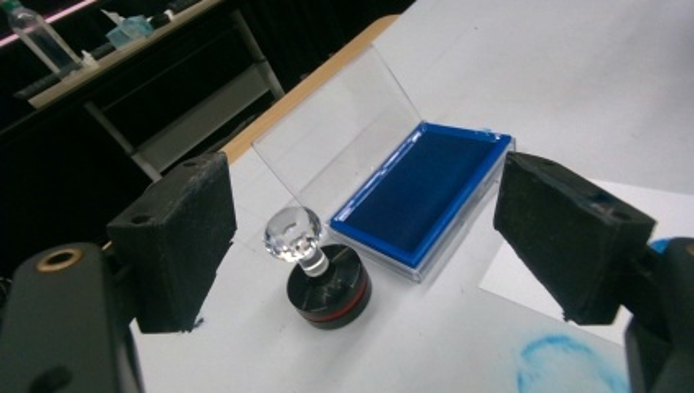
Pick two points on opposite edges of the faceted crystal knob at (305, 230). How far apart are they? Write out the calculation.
Real size: about 3.0 cm
Edge pixels: (289, 261), (315, 213)
Size in the image = sqrt((315 - 289)^2 + (261 - 213)^2) = 55 px
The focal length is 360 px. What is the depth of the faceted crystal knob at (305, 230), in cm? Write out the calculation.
Distance from the camera = focal length * real size / size in the image = 360 * 3.0 / 55 = 19.6 cm
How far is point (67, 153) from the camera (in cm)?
137.5
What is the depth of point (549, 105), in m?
0.303
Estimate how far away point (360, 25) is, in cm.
144.8
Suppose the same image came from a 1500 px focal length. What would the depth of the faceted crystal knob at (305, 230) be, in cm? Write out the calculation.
Distance from the camera = focal length * real size / size in the image = 1500 * 3.0 / 55 = 81.8 cm
